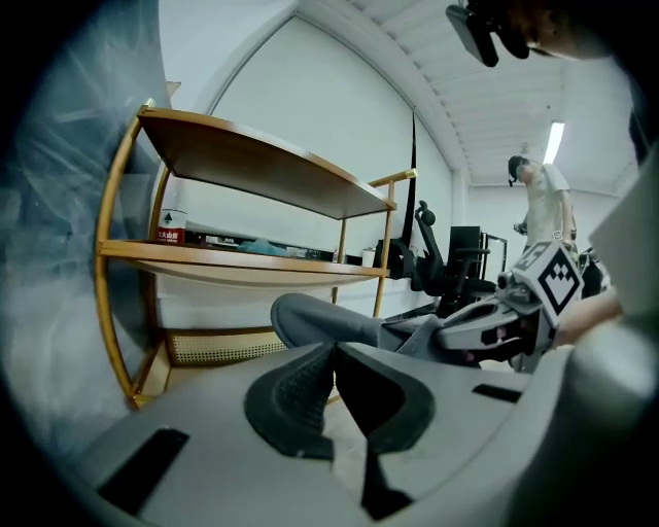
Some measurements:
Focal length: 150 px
The estimated depth of the surface at (416, 294) from the camera is 1.3 metres.
The surface at (280, 208) lies at roughly 0.7 metres from the camera.
Looking through the camera, the surface at (424, 307) is about 1.6 metres away.
Going straight from the surface at (416, 294) to the surface at (280, 208) covers 1.4 metres.
Of the surface at (361, 331) and the surface at (395, 187), the camera is farther from the surface at (395, 187).
Between the surface at (395, 187) and the surface at (438, 336), the distance is 1.5 metres.
